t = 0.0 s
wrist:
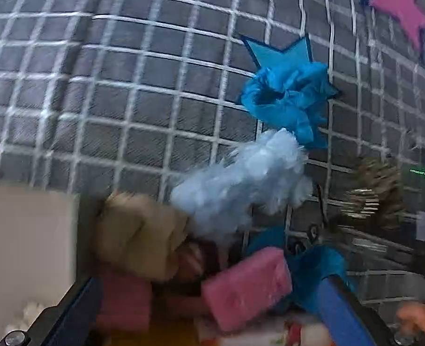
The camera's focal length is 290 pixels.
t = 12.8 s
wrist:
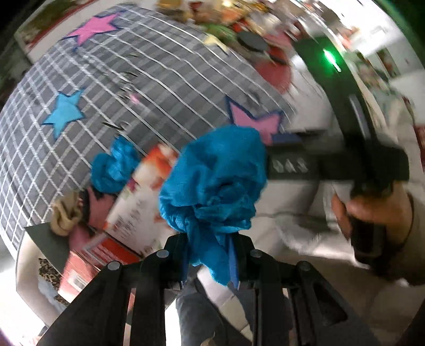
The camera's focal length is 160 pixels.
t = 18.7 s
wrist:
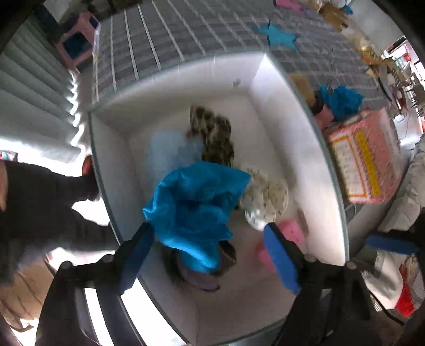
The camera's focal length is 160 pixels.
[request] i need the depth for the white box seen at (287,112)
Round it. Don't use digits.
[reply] sixteen centimetres
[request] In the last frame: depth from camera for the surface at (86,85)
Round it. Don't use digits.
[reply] seventy-eight centimetres
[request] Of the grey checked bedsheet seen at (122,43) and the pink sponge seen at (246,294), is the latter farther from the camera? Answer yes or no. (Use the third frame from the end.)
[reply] no
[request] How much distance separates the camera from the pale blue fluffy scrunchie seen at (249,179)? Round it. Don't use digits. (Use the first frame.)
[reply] twenty-four centimetres
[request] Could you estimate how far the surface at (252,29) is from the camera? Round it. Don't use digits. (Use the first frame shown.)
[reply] twenty-nine centimetres
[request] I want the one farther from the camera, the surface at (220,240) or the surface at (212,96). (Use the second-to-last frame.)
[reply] the surface at (212,96)
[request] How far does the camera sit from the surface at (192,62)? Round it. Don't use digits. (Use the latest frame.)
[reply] thirteen centimetres
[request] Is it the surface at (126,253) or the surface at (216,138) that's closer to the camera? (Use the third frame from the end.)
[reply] the surface at (126,253)
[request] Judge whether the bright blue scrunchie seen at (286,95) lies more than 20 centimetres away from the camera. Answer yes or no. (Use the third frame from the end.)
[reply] yes
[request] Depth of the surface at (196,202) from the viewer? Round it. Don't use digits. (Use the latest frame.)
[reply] eleven centimetres
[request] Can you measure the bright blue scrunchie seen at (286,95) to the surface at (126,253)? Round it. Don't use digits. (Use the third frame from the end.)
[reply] nineteen centimetres
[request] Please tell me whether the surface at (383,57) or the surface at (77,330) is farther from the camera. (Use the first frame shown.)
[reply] the surface at (383,57)
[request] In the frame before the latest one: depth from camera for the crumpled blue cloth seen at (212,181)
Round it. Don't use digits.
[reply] eight centimetres
